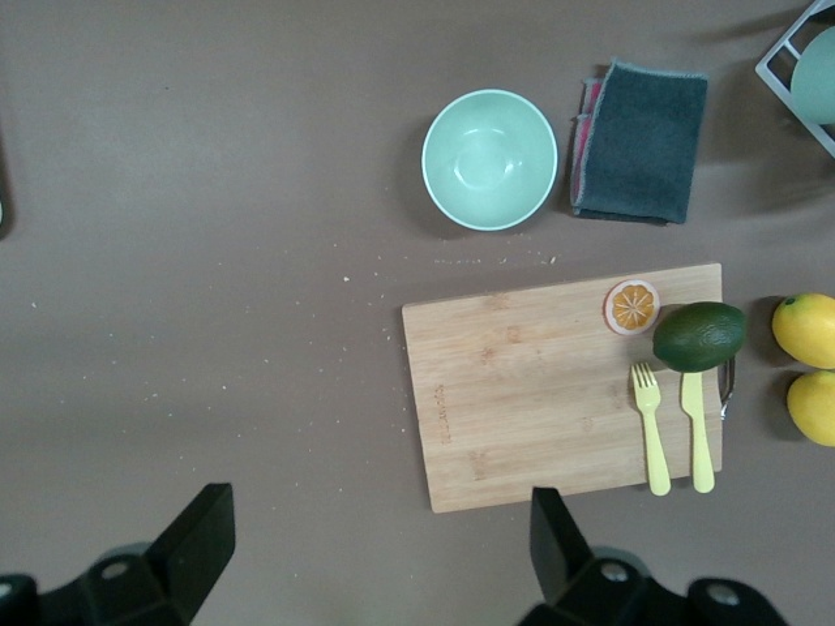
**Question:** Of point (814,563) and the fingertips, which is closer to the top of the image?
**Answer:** The fingertips.

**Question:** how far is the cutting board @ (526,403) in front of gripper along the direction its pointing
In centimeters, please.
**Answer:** ~36.2 cm.

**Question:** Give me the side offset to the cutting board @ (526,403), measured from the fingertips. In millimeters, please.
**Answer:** Right 126 mm.

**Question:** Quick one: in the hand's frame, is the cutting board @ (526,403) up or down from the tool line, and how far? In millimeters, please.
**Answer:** Down 76 mm.

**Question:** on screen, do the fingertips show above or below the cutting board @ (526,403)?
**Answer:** Below.

